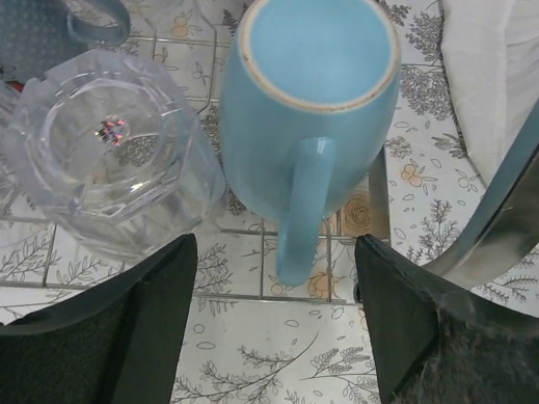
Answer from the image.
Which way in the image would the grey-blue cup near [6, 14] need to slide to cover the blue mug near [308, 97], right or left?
right

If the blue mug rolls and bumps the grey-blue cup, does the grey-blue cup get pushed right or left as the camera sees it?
left

